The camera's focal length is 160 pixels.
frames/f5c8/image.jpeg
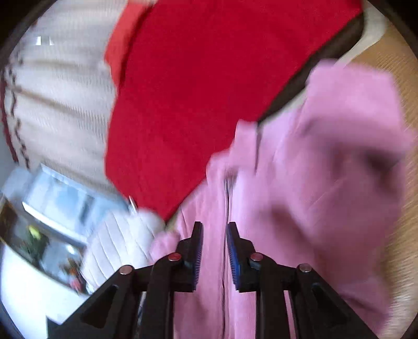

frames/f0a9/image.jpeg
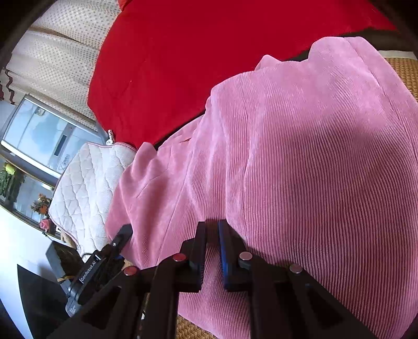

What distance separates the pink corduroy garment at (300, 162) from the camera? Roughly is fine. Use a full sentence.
The distance from the camera to the pink corduroy garment at (300, 162) is 93 millimeters.
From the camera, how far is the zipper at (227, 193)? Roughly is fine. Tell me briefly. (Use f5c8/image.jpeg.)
The zipper at (227, 193) sits 278 millimeters from the camera.
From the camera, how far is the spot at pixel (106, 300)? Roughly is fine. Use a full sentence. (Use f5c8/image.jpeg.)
The distance from the camera to the spot at pixel (106, 300) is 46 millimeters.
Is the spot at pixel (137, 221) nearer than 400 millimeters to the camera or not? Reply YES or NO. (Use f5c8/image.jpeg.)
NO
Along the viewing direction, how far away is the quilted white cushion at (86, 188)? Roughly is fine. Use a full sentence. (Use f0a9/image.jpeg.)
In camera coordinates, the quilted white cushion at (86, 188) has a depth of 671 millimeters.
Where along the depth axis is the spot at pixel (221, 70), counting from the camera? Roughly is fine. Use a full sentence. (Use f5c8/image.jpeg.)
The spot at pixel (221, 70) is at a depth of 312 millimeters.
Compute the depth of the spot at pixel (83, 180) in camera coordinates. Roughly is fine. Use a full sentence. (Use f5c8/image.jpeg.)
The range from the camera to the spot at pixel (83, 180) is 1245 millimeters.
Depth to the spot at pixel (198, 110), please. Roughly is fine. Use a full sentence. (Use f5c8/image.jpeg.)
The photo places the spot at pixel (198, 110) at a depth of 403 millimeters.
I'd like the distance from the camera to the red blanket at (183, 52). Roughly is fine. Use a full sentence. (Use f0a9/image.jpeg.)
Relative to the camera, the red blanket at (183, 52) sits at a depth of 297 millimeters.
